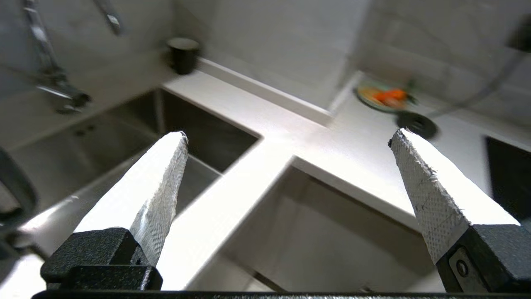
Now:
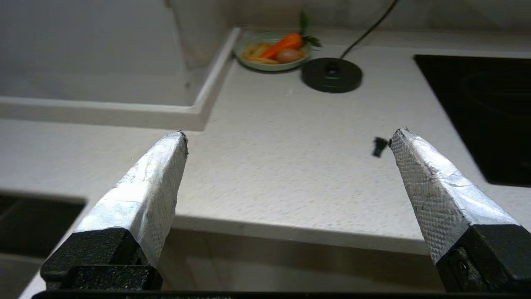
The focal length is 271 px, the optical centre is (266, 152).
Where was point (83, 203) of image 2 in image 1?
hidden
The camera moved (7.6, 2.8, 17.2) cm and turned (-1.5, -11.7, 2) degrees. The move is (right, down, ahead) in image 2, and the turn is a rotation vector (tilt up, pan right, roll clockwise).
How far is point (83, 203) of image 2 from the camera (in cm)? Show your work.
In image 1: hidden, so can't triangulate
Depth by eye ≈ 39.5 cm
